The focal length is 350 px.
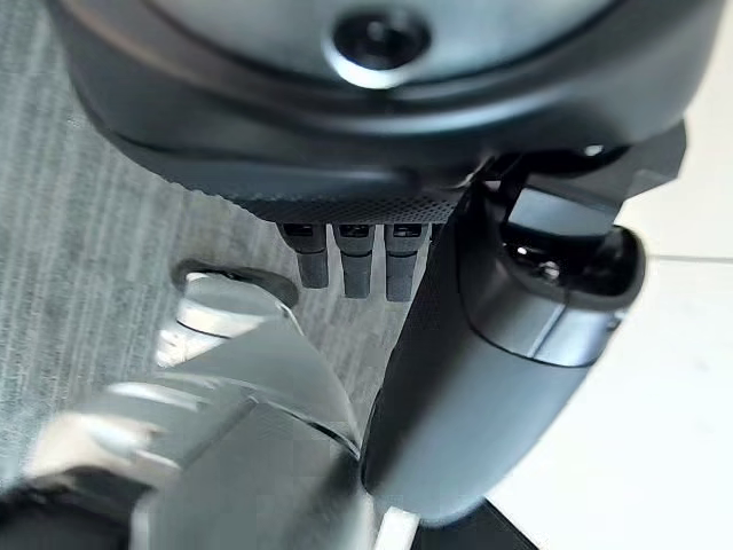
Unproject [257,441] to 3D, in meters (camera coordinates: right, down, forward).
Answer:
(-0.039, 0.048, 0.109)

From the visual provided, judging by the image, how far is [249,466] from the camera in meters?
0.10

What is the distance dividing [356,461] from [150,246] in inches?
21.55

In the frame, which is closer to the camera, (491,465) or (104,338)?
(491,465)

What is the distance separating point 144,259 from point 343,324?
340mm

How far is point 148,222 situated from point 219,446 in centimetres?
53.6

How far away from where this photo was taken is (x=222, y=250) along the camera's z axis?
56.3 cm

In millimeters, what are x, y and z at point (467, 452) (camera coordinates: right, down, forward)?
(17, 32, 67)

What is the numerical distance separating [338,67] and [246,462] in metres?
0.10

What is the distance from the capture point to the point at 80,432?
0.326 feet

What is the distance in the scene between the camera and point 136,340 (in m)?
0.55

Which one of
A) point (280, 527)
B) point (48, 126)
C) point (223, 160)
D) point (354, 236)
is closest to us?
point (223, 160)

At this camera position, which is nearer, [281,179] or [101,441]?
[281,179]

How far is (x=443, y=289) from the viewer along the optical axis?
0.198ft

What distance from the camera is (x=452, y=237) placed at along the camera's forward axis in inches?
2.36

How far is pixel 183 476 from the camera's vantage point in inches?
3.53

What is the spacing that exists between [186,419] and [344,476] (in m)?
0.05

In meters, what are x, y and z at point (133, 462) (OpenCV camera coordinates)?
(-0.065, 0.045, 0.091)

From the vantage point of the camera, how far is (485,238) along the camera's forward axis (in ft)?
0.18

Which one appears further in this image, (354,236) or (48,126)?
(48,126)

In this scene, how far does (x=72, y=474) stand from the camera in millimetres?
86

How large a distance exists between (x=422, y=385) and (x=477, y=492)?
0.097ft

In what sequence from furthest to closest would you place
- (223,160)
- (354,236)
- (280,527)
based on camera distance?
1. (354,236)
2. (280,527)
3. (223,160)
